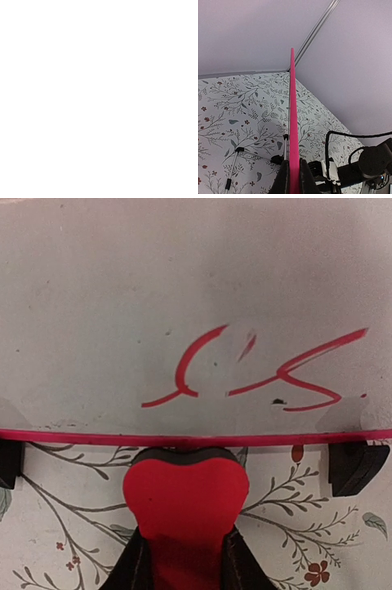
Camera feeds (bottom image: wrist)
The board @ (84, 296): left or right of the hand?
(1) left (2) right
1
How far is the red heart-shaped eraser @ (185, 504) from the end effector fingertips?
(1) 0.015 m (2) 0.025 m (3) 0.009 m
2
